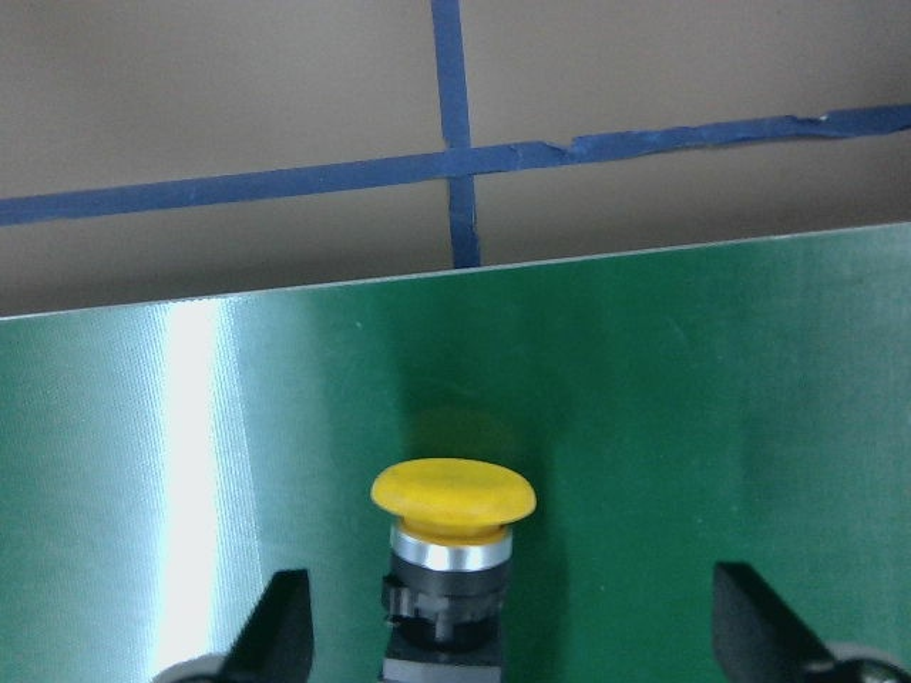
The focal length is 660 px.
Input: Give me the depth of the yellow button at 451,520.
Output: About 6.2 inches.
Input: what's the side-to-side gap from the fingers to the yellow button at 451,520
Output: Around 0.5 inches left.
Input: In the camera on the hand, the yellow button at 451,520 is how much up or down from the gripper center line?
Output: Estimate: 0.6 inches up.
